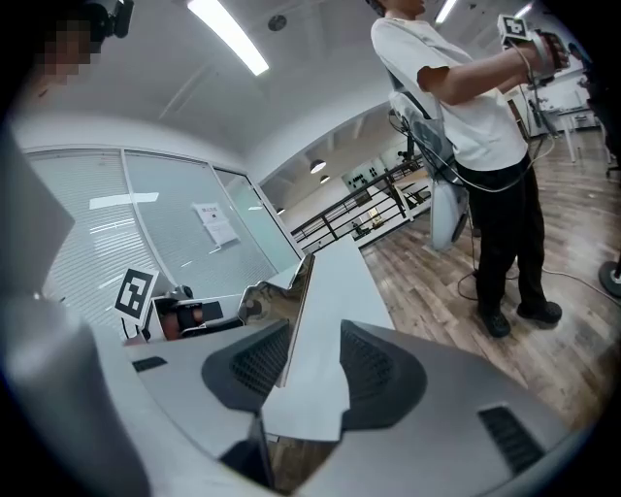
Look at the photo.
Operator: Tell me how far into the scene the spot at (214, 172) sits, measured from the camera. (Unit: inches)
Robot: Somewhere near 59.4 in.
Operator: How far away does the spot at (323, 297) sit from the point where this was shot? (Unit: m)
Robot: Depth: 0.465 m.
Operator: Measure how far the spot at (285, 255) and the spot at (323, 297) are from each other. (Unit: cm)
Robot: Approximately 181.7 cm.
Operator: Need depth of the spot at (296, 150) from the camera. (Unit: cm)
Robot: I'd estimate 224.2 cm.
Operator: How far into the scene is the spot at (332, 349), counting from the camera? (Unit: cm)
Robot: About 25.7 cm from the camera.
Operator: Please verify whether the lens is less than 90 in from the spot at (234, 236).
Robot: Yes
